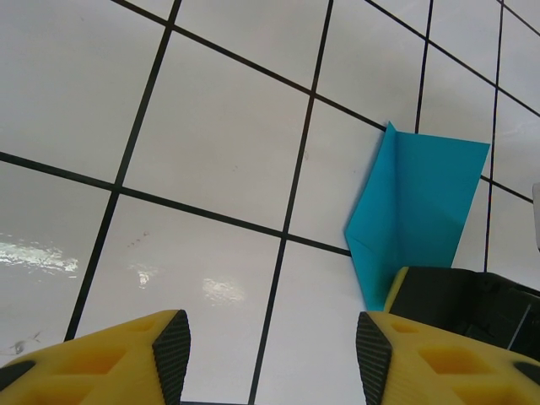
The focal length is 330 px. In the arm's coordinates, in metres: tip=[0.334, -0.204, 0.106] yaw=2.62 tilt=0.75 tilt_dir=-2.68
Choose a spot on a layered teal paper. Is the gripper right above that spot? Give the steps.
Layered teal paper: at (409, 215)
Where the gripper would land: (188, 291)
Error right in the picture ≈ 0.162 m
Error up in the picture ≈ 0.049 m
Picture right, in the arm's axes = (cos(yaw), sin(yaw)) = (cos(2.62), sin(2.62)) = (-0.867, 0.498)
Picture up, in the arm's axes = (-sin(yaw), cos(yaw)) = (-0.498, -0.867)
Move = error right × picture right + error up × picture up = 0.162 × (-0.867, 0.498) + 0.049 × (-0.498, -0.867) = (-0.165, 0.038) m
Goal = tip + move = (0.334, -0.204) + (-0.165, 0.038) = (0.169, -0.166) m
Length of the move = √((-0.165)² + 0.038²) = 0.169 m
Lined up (within 0.02 m)? 0.169 ≥ 0.02, so no
